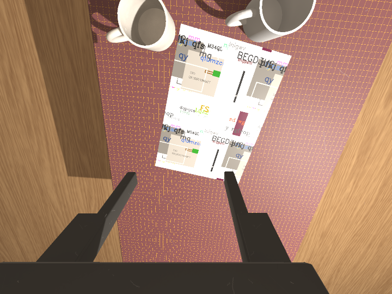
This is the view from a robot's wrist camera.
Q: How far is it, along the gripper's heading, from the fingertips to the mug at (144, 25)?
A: about 22.6 centimetres
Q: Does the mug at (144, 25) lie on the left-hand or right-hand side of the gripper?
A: left
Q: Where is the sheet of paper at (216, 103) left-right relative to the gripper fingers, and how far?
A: 5.4 centimetres right
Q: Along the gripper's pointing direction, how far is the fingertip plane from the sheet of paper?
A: about 23.8 centimetres
